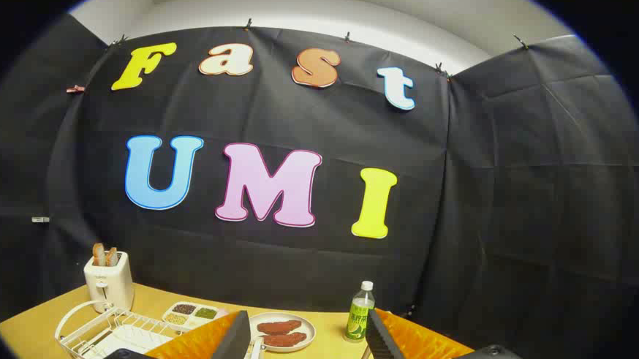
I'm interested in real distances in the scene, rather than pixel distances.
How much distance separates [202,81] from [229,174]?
1.557ft

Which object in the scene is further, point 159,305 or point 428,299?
point 428,299

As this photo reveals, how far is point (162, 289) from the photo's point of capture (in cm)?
64.2

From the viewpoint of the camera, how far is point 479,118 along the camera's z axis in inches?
35.81

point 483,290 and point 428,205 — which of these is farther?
point 428,205

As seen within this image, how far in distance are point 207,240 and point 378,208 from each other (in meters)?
0.657

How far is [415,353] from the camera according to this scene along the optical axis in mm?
70

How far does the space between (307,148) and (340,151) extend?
0.128 metres

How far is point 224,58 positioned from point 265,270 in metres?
1.003

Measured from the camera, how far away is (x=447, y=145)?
1063 mm

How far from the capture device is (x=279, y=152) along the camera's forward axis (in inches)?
33.51

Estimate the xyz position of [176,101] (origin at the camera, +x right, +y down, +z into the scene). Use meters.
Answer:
(-0.548, -0.377, 0.778)

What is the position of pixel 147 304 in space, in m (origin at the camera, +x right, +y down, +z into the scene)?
(-0.540, 0.416, 0.496)

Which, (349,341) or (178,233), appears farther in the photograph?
(178,233)

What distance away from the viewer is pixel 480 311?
61.8 cm

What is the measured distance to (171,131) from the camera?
75.9 cm

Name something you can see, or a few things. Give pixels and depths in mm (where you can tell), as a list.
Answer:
- white wire dish rack (90, 327)
- green bottle (360, 311): 507 mm

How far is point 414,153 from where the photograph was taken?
1007 millimetres
